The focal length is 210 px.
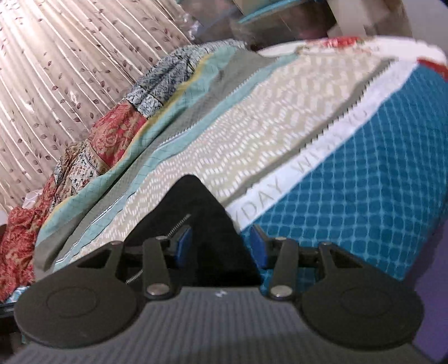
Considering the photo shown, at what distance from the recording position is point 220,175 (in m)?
0.252

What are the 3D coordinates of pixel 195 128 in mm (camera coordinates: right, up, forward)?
(-55, 109, 411)

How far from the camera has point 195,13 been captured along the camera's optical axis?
835mm

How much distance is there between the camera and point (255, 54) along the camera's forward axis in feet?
1.554

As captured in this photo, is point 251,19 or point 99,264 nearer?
point 99,264

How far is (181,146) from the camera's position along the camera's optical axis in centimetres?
39.1

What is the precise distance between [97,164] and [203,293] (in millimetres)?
652

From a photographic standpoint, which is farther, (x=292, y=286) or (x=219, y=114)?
(x=219, y=114)

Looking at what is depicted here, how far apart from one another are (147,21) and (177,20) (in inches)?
6.88

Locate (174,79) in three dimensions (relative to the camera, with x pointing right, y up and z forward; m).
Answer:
(-0.157, 0.335, 0.609)

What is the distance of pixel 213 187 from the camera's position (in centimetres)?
24.3

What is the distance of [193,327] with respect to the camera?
0.139 feet

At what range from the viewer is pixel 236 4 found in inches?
22.09

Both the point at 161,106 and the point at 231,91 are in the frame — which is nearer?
the point at 231,91

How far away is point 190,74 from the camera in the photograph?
0.612 metres

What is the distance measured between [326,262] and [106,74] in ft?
4.261

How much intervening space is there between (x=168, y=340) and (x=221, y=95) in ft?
1.530
